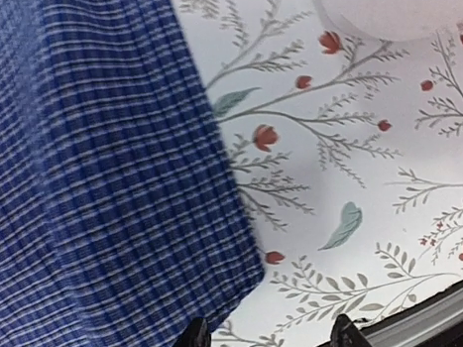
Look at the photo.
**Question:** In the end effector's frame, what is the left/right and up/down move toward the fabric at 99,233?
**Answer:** 68 millimeters to the left, 8 millimeters up

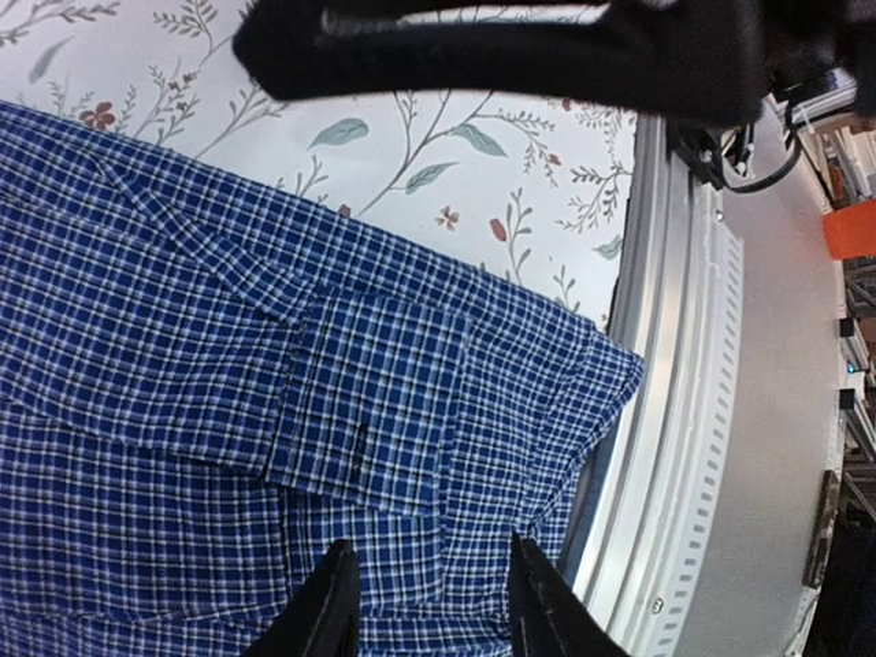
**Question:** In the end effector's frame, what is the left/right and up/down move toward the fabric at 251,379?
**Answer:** 54 millimeters to the left, 16 millimeters up

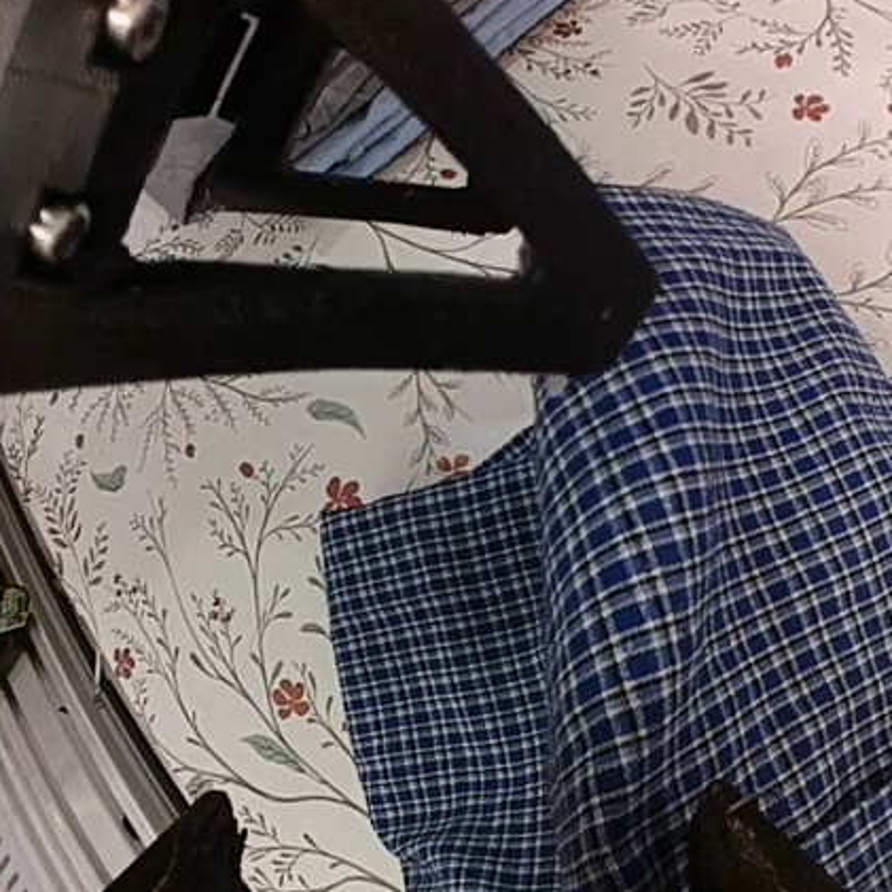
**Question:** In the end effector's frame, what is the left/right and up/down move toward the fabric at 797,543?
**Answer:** 66 millimeters to the right, 17 millimeters up

